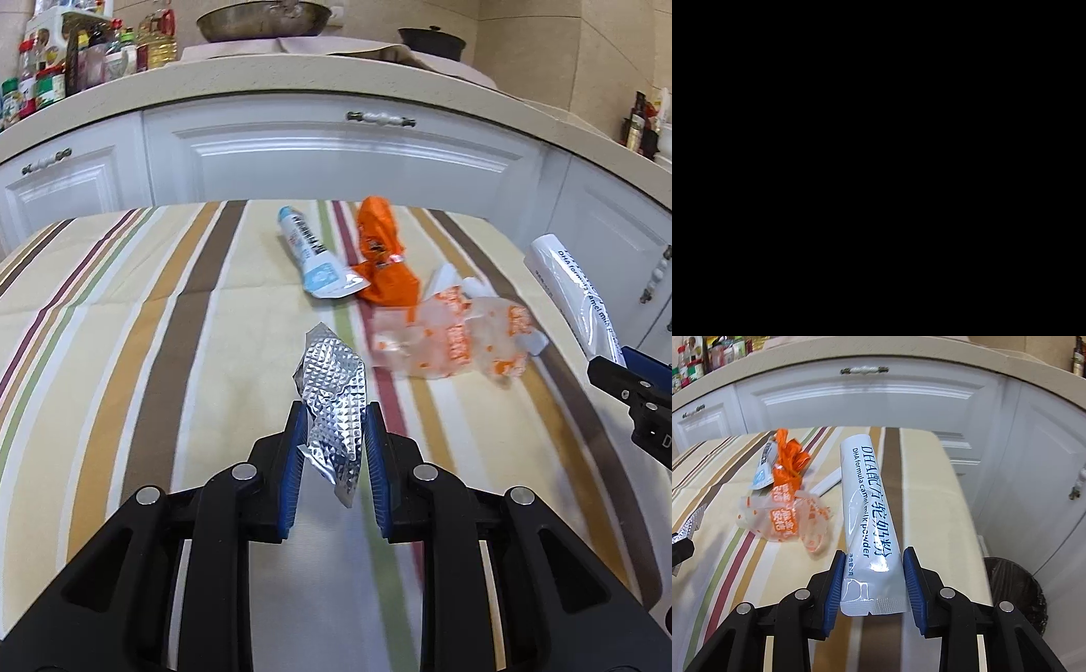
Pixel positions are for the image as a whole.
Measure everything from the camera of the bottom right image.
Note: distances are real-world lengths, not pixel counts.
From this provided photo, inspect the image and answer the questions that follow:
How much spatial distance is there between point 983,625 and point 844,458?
137 millimetres

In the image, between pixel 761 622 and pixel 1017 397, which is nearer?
pixel 761 622

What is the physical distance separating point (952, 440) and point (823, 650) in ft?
2.02

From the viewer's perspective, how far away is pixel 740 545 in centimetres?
17.8

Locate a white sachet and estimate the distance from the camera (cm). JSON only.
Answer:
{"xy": [868, 515], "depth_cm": 11.9}

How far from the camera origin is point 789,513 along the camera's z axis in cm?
18.0

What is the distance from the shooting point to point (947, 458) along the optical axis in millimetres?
308

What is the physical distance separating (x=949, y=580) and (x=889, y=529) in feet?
0.26

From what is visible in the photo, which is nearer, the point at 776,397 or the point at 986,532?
the point at 776,397

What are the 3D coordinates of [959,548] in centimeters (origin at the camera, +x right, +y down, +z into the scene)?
(7.6, 4.2, 17.8)

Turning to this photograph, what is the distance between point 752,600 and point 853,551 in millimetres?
112

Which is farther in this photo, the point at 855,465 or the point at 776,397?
the point at 776,397

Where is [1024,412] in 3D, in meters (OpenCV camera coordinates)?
(0.392, -0.246, 0.392)

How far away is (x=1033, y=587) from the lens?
0.35m

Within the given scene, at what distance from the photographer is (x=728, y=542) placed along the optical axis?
0.586ft

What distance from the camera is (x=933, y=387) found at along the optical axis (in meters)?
0.46

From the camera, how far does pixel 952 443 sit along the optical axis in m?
0.58

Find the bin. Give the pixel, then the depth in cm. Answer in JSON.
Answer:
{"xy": [1016, 590], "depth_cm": 38.4}

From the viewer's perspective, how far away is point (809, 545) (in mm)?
170
